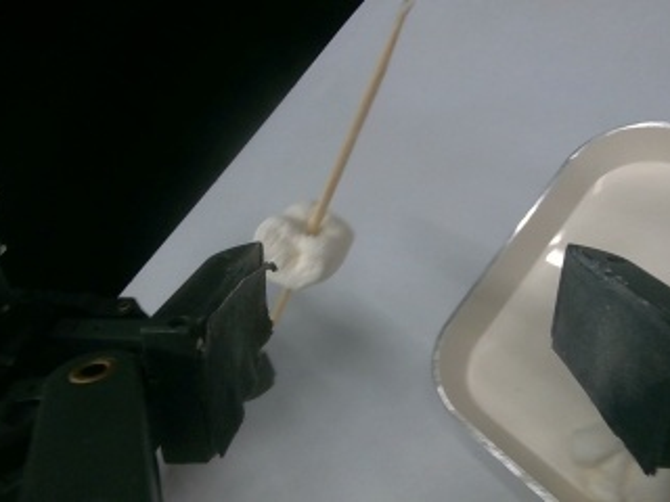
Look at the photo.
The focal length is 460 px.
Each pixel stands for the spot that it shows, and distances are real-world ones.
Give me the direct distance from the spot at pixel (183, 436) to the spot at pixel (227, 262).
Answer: Straight line: 3.3 centimeters.
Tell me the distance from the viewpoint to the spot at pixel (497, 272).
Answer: Its depth is about 20.0 centimeters.
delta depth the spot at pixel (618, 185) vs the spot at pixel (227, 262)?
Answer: The spot at pixel (618, 185) is 11.0 centimeters farther back.
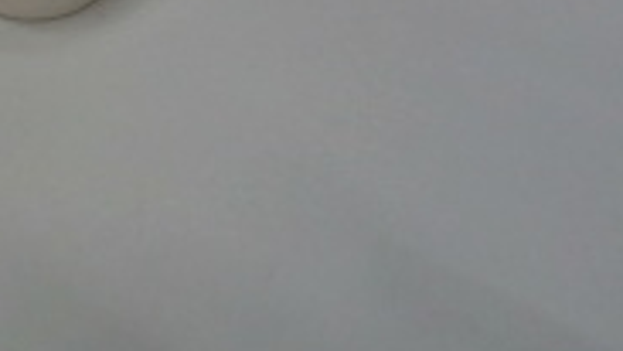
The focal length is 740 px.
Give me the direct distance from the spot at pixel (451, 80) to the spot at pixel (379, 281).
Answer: Straight line: 8.1 centimeters.
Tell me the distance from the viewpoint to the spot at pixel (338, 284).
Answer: Its depth is about 18.5 centimeters.
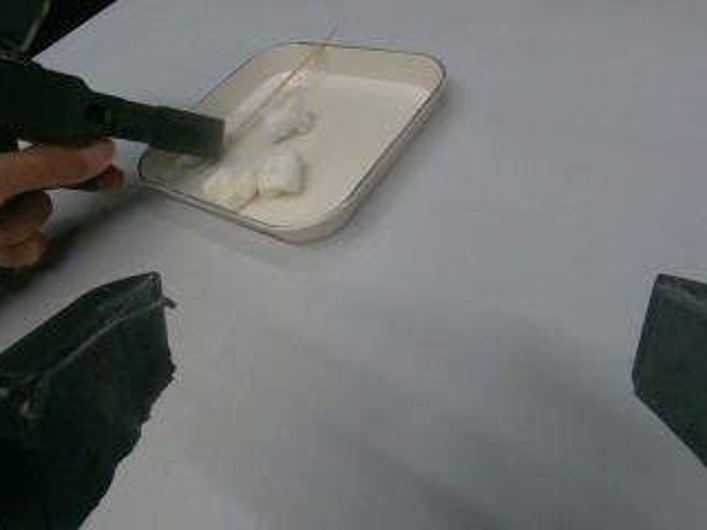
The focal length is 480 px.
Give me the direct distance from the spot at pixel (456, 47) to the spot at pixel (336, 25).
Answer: Straight line: 11.1 centimeters.
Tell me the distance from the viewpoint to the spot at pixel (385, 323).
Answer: Its depth is about 19.9 centimeters.
